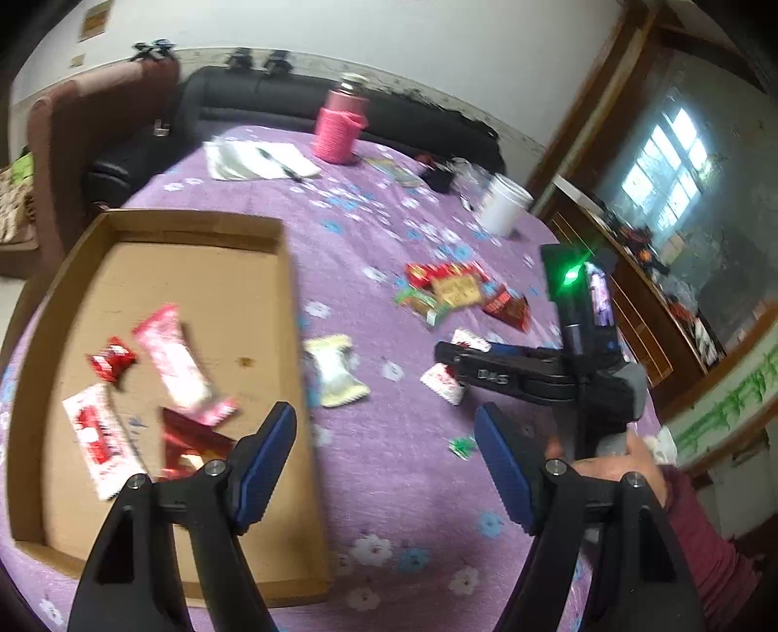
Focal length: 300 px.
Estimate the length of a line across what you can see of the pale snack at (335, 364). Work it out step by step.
Real size ≈ 5.4 cm
Edge pixels: (327, 336), (347, 403)
Size in pixels = √((347 - 327)² + (403 - 336)²) = 70 px
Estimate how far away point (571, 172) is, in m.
1.204
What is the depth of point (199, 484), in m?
0.061
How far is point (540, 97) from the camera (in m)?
1.260
